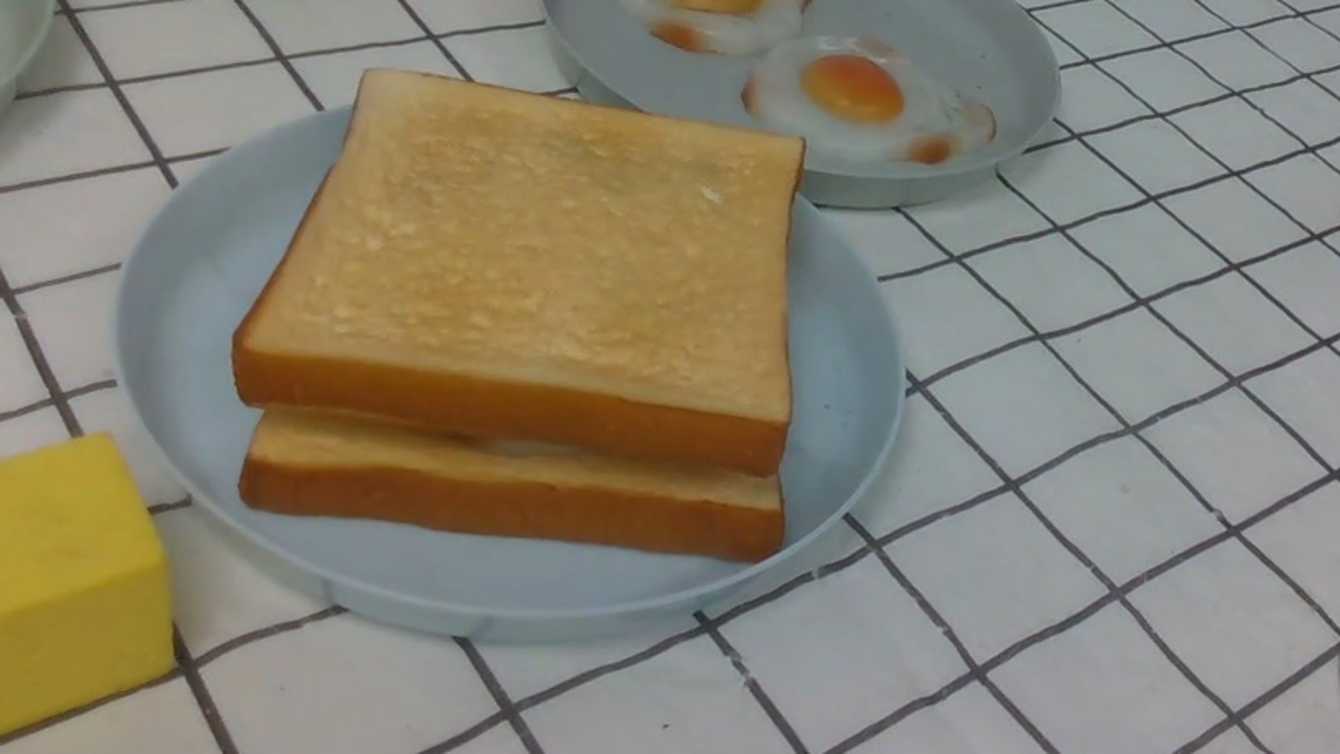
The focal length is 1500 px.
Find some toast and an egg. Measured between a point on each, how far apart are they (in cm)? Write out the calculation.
Toast: pixel (525, 293), depth: about 34.6 cm
Egg: pixel (836, 90), depth: about 55.7 cm
Offset across the image: about 8.9 cm
Depth offset = 55.7 - 34.6 = 21.1 cm
Straight-line distance = sqrt(offset across the image^2 + depth offset^2) = sqrt(8.9^2 + 21.1^2) = 22.9 cm
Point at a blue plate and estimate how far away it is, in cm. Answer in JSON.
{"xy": [452, 583], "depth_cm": 33.2}
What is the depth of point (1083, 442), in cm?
44.2
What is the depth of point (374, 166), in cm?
37.2
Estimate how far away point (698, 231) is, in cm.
38.4
